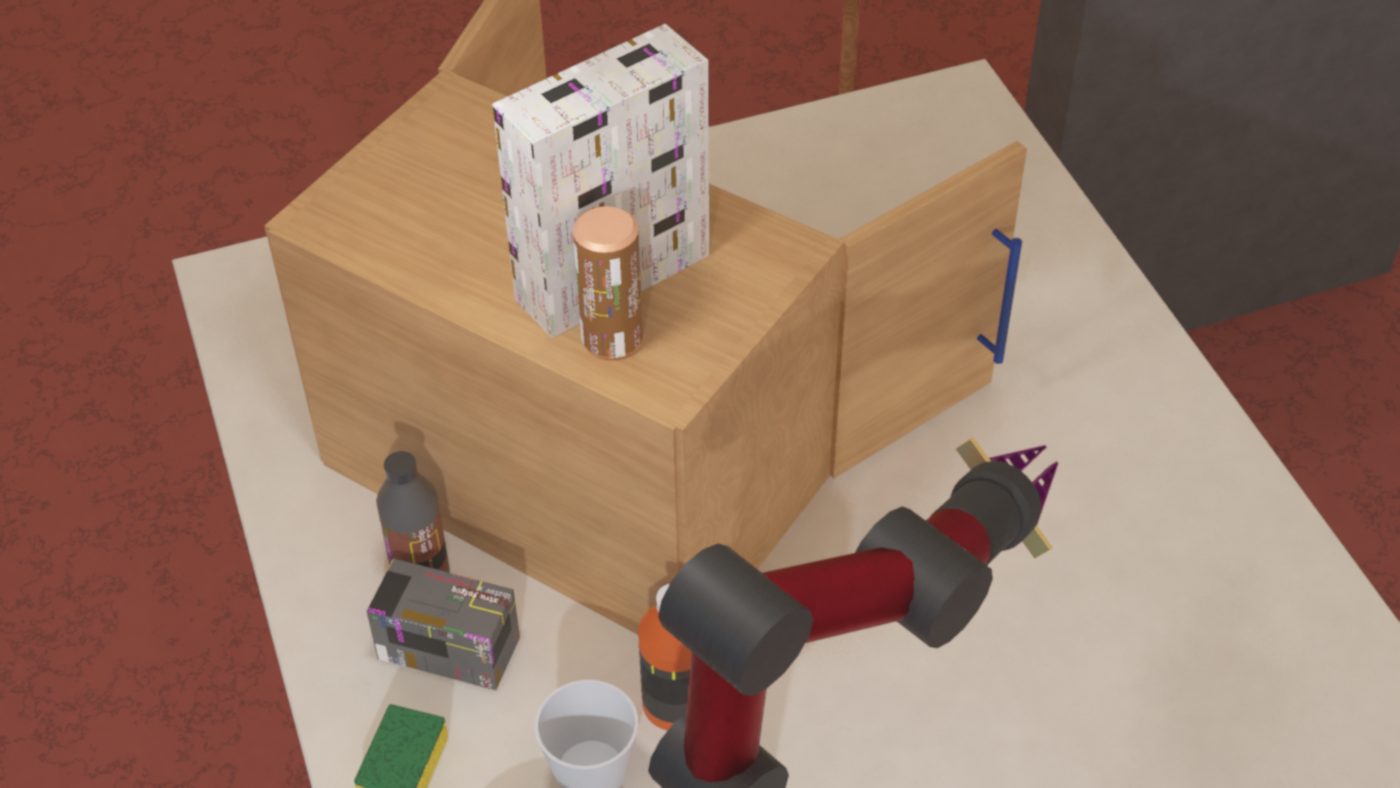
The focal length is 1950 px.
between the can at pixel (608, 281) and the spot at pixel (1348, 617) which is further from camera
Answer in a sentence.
Comparing the spot at pixel (1348, 617) and the can at pixel (608, 281), the more distant object is the spot at pixel (1348, 617).
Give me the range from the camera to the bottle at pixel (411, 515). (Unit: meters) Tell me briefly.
The depth of the bottle at pixel (411, 515) is 1.8 m.
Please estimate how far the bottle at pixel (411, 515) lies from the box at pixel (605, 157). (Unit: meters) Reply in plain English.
Straight-line distance, the bottle at pixel (411, 515) to the box at pixel (605, 157): 0.4 m.
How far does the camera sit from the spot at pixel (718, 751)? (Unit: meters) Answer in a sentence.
The z-distance from the camera to the spot at pixel (718, 751) is 1.5 m.
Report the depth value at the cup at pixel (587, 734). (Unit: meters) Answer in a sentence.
The scene depth at the cup at pixel (587, 734) is 1.8 m.
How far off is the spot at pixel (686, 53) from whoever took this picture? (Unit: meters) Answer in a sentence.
Looking through the camera, the spot at pixel (686, 53) is about 1.6 m away.
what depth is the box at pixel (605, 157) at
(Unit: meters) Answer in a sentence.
The distance between the lens and the box at pixel (605, 157) is 1.6 m.
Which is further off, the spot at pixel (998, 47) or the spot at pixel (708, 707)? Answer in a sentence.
Of the spot at pixel (998, 47) and the spot at pixel (708, 707), the more distant from the viewpoint is the spot at pixel (998, 47).
